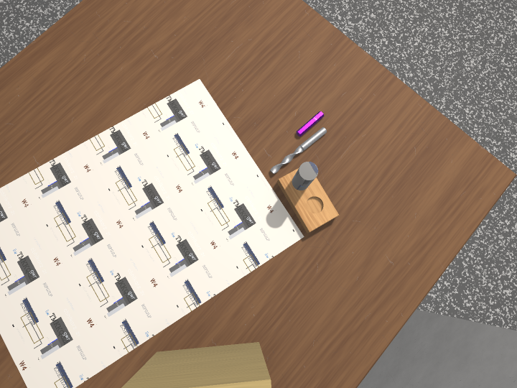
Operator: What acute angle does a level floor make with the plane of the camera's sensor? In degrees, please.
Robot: 12
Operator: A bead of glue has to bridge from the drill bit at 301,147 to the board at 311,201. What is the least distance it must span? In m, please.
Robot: 0.008
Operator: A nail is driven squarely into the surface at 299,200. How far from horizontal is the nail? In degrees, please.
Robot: 90
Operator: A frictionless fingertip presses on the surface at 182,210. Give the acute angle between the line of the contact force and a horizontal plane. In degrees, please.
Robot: 90
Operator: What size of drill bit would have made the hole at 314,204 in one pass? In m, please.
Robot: 0.018
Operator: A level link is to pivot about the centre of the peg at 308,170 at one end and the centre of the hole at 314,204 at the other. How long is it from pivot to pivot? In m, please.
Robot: 0.028
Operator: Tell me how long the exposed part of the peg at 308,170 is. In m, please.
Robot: 0.044
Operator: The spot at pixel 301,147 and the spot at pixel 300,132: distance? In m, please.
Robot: 0.017
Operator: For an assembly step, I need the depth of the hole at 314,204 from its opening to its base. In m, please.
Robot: 0.004
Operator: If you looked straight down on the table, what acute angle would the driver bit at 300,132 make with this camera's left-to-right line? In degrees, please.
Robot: 43
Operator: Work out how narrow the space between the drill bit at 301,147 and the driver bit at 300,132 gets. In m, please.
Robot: 0.007
